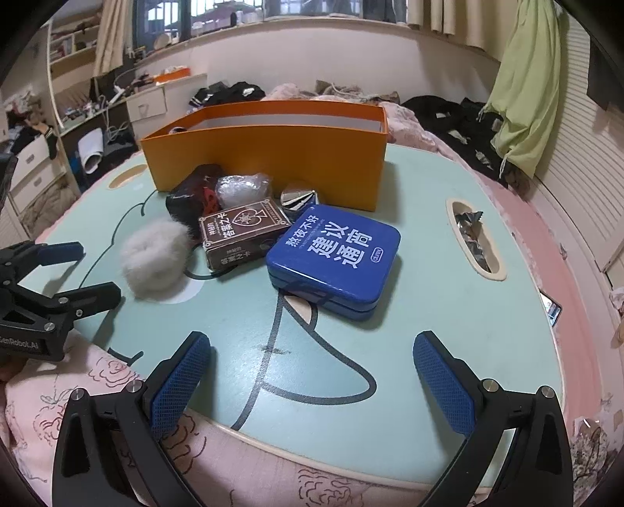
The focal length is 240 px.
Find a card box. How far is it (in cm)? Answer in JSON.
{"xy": [242, 234], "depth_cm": 14.8}
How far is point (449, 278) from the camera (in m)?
0.15
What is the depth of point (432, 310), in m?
0.14
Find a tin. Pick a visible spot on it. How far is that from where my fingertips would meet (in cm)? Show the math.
Where the fingertips would meet: pixel (308, 336), depth ≈ 12.9 cm
Tin: pixel (335, 254), depth ≈ 13.5 cm
Ahead = object depth - fingertip depth = 13.5 - 12.9 = 0.6 cm
Right of the fingertips ≈ 1.6 cm
Down from the fingertips ≈ -4.6 cm
Distance = √(ahead² + right² + down²) = √(0.6² + 1.6² + (-4.6)²) = 4.9 cm
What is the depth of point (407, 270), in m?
0.16
